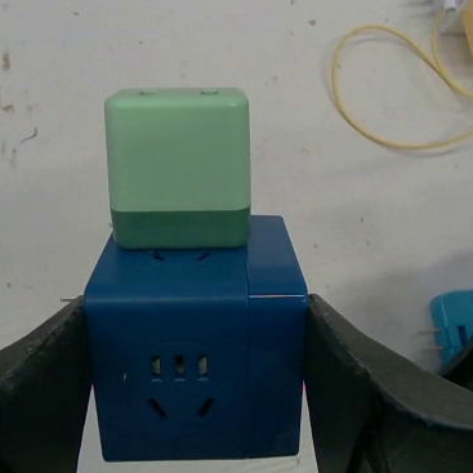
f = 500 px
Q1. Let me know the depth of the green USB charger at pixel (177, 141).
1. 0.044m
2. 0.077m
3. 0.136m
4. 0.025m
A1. 3

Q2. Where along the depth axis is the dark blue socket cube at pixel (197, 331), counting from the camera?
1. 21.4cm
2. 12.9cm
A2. 2

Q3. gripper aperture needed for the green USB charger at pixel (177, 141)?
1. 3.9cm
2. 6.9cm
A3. 1

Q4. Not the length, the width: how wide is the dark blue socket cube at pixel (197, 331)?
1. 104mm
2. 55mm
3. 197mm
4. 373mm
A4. 2

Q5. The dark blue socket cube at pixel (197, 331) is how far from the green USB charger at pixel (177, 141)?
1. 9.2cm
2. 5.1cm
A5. 2

